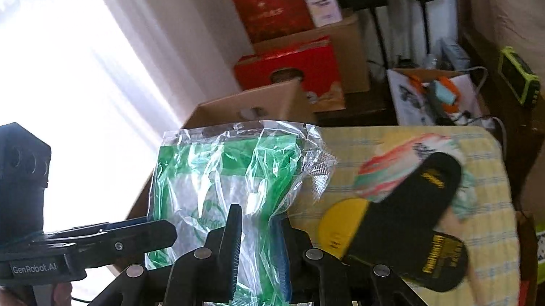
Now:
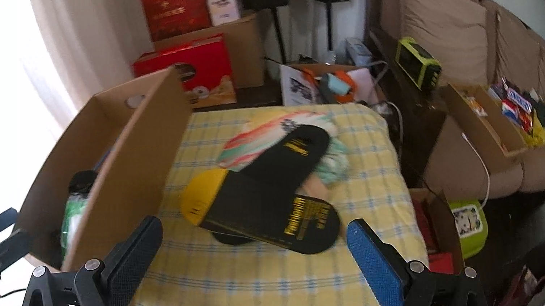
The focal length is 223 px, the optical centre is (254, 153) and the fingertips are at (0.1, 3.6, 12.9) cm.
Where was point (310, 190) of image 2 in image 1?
[446, 226]
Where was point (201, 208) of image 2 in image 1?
[341, 242]
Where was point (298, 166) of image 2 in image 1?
[435, 200]
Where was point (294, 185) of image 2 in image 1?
[432, 221]
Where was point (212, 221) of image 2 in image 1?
[353, 256]
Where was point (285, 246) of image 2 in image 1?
[420, 283]
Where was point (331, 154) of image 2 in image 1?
[463, 187]
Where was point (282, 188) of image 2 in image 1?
[421, 223]
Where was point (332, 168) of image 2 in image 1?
[464, 202]
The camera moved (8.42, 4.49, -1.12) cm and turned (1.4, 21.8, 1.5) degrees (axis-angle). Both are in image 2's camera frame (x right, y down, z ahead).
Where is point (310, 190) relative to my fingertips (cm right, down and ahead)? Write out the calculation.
Match in image 1: (446, 226)
Lens distortion: too large to triangulate
Depth ≈ 27.8 cm
Right of the camera ≈ 7.2 cm
Down from the camera ≈ 4.7 cm
Offset = (right, down, depth) − fingertips = (7.2, 4.7, 27.8) − (0.1, 3.6, 12.9) = (7.1, 1.1, 14.9) cm
Would the fingertips close on that exact spot? no
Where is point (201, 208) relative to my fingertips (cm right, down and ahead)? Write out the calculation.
Match in image 1: (341, 242)
Lens distortion: too large to triangulate
Depth ≈ 28.6 cm
Right of the camera ≈ -7.1 cm
Down from the camera ≈ 7.4 cm
Offset = (right, down, depth) − fingertips = (-7.1, 7.4, 28.6) − (0.1, 3.6, 12.9) = (-7.2, 3.8, 15.7) cm
Would the fingertips close on that exact spot? no
